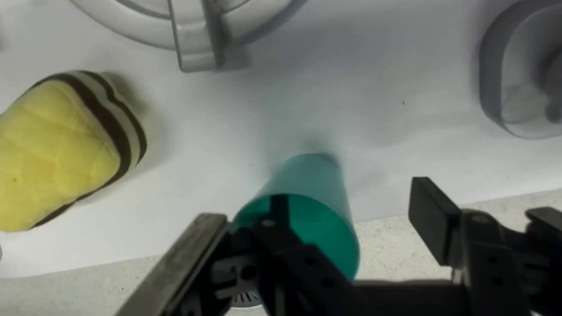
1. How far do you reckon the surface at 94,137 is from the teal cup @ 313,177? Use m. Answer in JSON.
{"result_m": 0.092}
